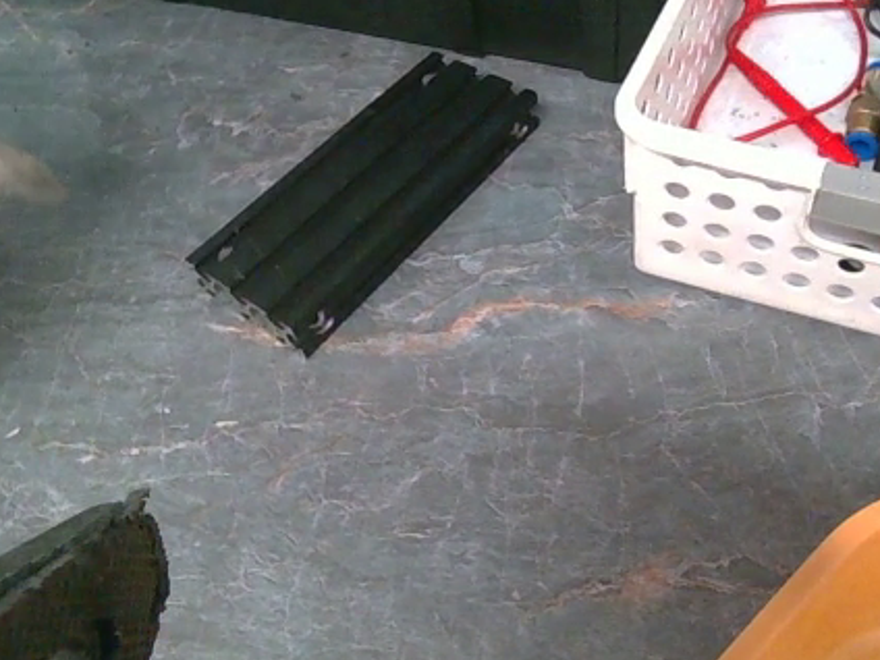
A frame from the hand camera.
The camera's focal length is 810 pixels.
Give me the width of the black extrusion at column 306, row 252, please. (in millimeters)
58 mm
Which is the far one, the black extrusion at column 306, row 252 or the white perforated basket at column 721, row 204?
the black extrusion
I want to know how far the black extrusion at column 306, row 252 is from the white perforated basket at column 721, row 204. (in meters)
0.150 m
